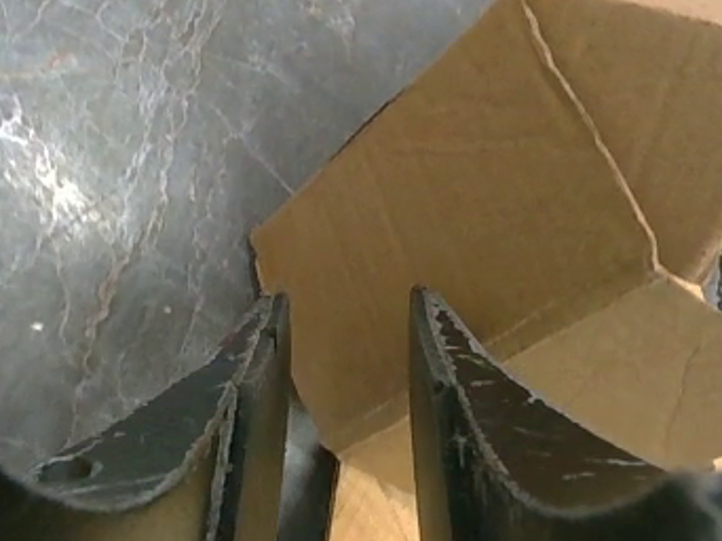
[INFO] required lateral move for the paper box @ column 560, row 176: right
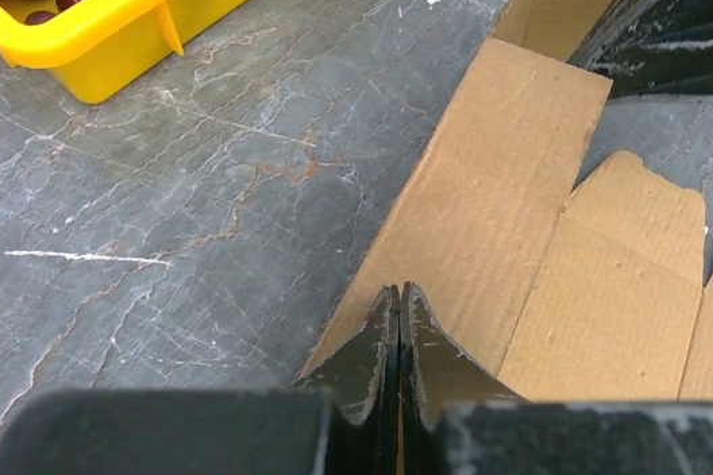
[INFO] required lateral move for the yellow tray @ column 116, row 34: left
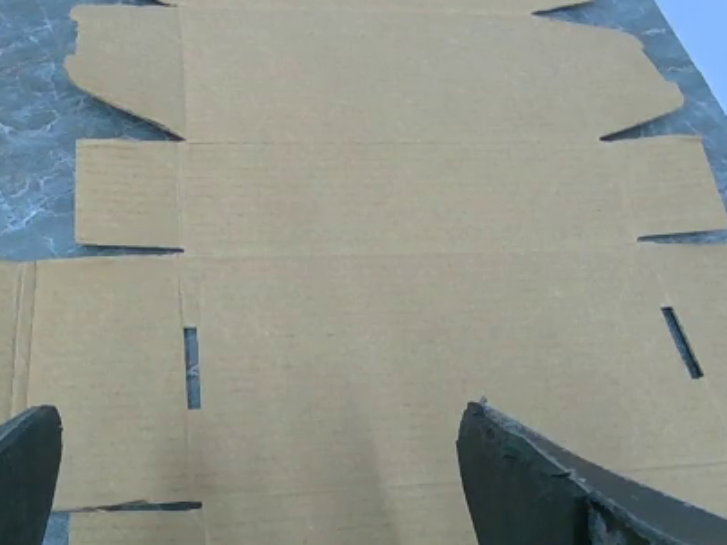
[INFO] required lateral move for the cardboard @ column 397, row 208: right
